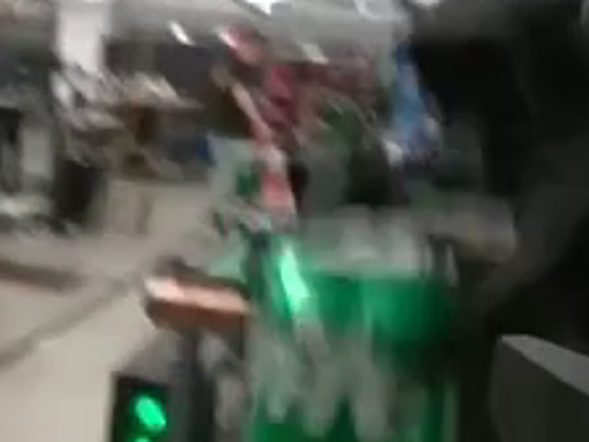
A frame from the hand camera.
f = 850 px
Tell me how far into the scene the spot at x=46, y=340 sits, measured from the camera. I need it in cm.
381.8cm
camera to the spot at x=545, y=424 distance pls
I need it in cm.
10.2cm
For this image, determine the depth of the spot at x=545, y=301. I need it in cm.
27.9cm
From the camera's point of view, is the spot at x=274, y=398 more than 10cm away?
Yes
